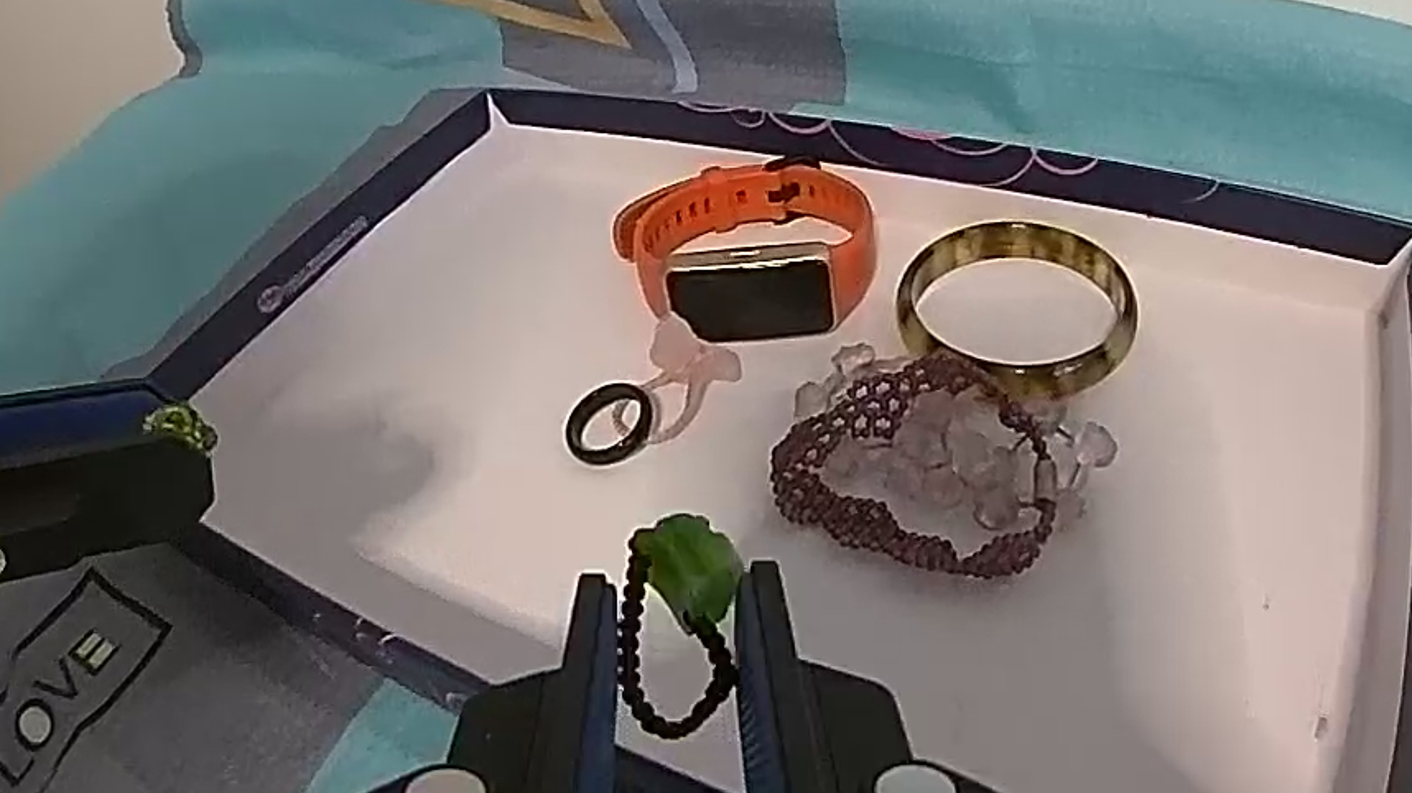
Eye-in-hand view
Query: Measure the width of the orange watch from the image. Tell me briefly.
Result: To fit around the orange watch, the fingers should spread 6.3 centimetres.
